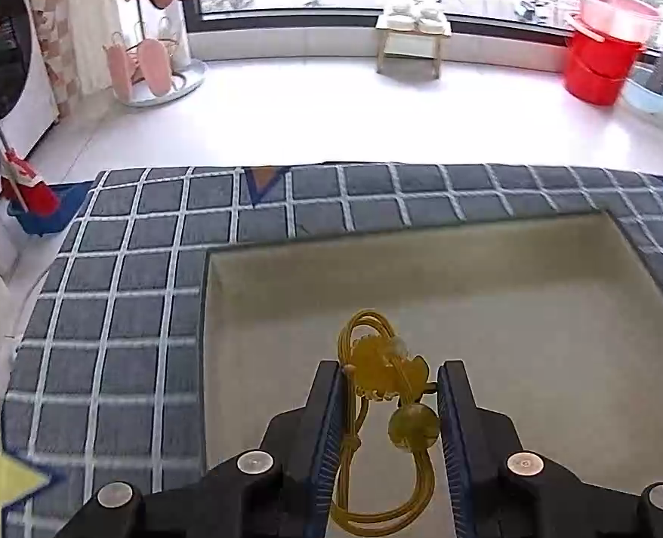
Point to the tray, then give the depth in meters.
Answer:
(589,343), 0.266 meters

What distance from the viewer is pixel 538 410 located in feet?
0.780

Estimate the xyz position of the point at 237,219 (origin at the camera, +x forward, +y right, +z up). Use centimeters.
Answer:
(34.9, -7.2, 3.7)

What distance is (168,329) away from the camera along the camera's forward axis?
0.928 ft

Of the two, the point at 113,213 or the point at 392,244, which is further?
the point at 113,213

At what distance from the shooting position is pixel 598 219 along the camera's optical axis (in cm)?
30.4

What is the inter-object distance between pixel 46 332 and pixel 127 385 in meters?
0.080

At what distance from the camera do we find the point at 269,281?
0.294m

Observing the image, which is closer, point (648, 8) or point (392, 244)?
point (392, 244)

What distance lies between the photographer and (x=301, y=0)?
5.597ft

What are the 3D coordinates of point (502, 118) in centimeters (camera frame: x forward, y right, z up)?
(150.1, 59.3, 53.4)

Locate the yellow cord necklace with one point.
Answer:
[384, 423]

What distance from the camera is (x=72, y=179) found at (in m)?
1.286

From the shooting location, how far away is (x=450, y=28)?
1563 mm

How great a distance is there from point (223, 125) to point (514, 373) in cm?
139.1

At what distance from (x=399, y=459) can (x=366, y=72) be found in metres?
1.709

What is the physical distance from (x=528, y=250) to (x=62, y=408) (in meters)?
0.325

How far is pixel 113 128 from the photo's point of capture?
1469 mm
